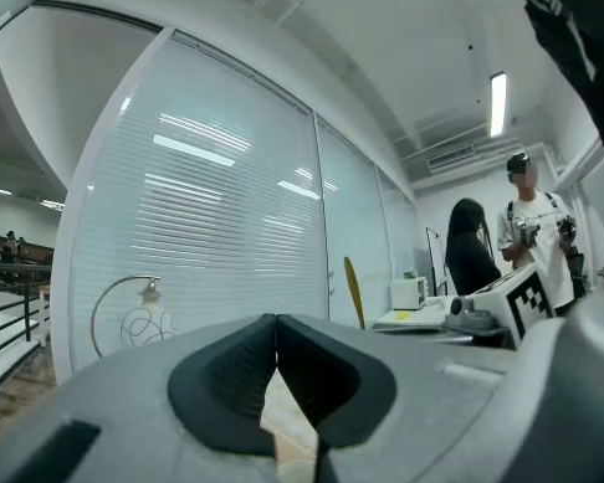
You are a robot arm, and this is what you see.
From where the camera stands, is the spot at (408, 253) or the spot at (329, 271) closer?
the spot at (329, 271)
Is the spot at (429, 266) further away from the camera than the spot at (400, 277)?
yes
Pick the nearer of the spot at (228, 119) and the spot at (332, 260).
the spot at (228, 119)
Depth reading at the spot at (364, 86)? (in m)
2.06 meters
